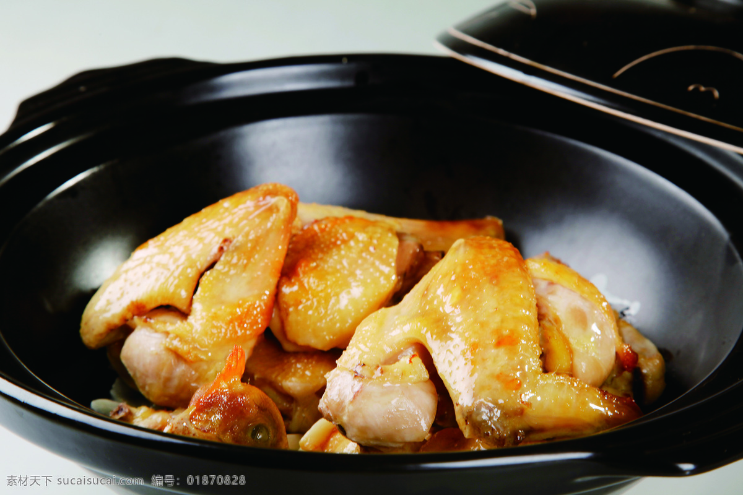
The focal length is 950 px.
Comparing how far the cooked chicken piece located at <465, 359> and the pot handle located at <97, 86> are from the camera, the nearer is the cooked chicken piece.
Measured in 3D, the distance from the cooked chicken piece located at <465, 359> to the pot handle located at <97, 86> is 0.23 m.
